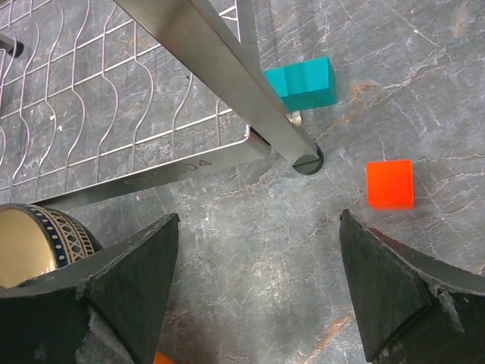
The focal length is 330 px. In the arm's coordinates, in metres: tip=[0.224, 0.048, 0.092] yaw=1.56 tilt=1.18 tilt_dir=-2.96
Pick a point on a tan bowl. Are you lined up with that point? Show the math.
Tan bowl: at (30, 240)
Spot straight below the gripper: (312, 236)
Gap right in the picture ~ -0.166 m
Gap up in the picture ~ -0.005 m
Picture right, in the arm's axes = (cos(yaw), sin(yaw)) = (cos(1.56), sin(1.56)) = (0.011, 1.000)
Picture up, in the arm's axes = (-sin(yaw), cos(yaw)) = (-1.000, 0.011)
Move = gap right * picture right + gap up * picture up = -0.166 * (0.011, 1.000) + (-0.005) * (-1.000, 0.011) = (0.003, -0.166) m
Goal = tip + move = (0.224, 0.048) + (0.003, -0.166) = (0.227, -0.118) m
Length of the move = sqrt(0.003**2 + (-0.166)**2) = 0.166 m
Lined up (within 0.02 m)? 0.166 >= 0.02, so no
